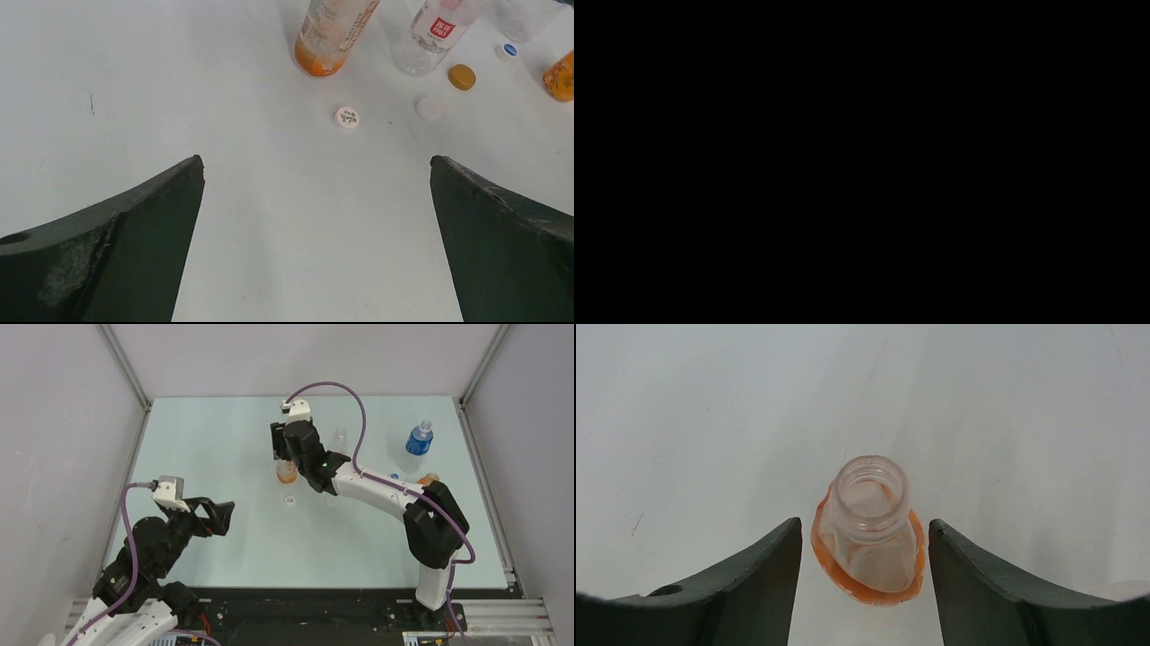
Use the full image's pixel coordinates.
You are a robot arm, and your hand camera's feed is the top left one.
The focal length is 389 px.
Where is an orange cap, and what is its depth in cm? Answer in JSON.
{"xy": [461, 77], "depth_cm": 55.7}
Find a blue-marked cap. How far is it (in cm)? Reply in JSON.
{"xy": [507, 51], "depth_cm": 61.8}
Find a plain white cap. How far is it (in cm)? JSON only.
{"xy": [429, 108], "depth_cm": 51.3}
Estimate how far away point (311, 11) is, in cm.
42.9
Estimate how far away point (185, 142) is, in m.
0.398
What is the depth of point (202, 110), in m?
0.421
